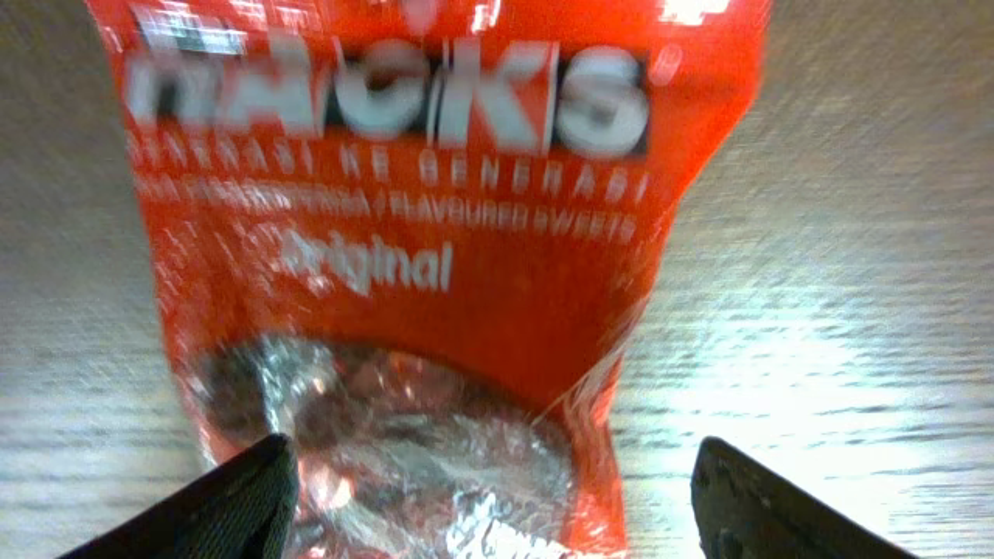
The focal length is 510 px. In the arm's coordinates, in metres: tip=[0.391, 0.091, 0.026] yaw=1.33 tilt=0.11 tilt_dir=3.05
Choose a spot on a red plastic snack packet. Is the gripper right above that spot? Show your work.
Red plastic snack packet: at (420, 160)
Going straight down, the gripper lands at: (493, 422)
Gap right in the image ~ -0.013 m
Gap up in the image ~ 0.054 m
Image right, in the arm's axes = (cos(yaw), sin(yaw)) = (cos(1.33), sin(1.33)) = (0.238, 0.971)
Image up, in the arm's axes = (-sin(yaw), cos(yaw)) = (-0.971, 0.238)
Move = gap right * image right + gap up * image up = -0.013 * (0.238, 0.971) + 0.054 * (-0.971, 0.238) = (-0.056, 0.000) m
Target = tip + move = (0.391, 0.091) + (-0.056, 0.000) = (0.335, 0.091) m
Length of the move = sqrt((-0.056)**2 + 0.000**2) = 0.056 m
Lined up (within 0.02 m)? 0.056 >= 0.02, so no
